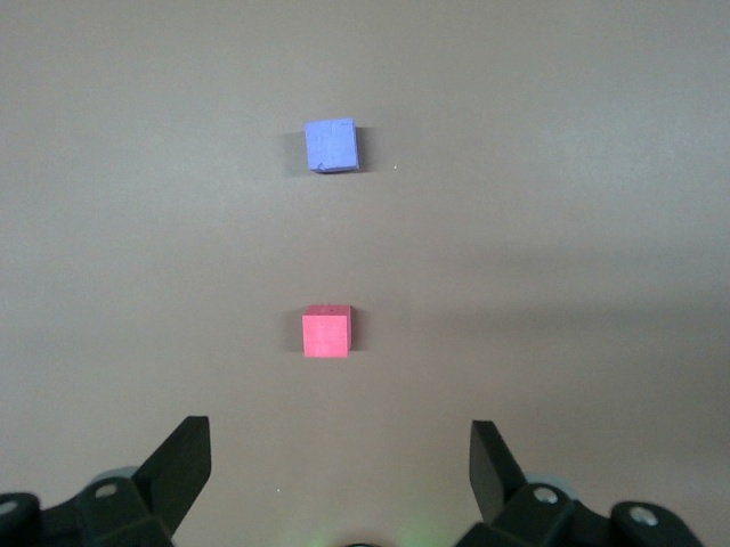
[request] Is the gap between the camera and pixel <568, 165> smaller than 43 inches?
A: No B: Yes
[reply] B
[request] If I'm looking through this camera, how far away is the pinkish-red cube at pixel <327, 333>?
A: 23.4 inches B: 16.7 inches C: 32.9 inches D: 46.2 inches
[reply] A
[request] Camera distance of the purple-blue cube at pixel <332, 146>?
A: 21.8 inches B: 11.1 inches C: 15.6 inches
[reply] A
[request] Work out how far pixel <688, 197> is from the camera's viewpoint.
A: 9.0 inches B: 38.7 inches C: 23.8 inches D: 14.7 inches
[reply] C
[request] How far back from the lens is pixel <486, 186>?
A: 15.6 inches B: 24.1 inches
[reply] B
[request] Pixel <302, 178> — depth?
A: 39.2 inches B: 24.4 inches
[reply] B
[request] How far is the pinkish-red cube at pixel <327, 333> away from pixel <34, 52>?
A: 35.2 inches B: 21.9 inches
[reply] B
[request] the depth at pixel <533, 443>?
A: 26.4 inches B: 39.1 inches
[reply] A
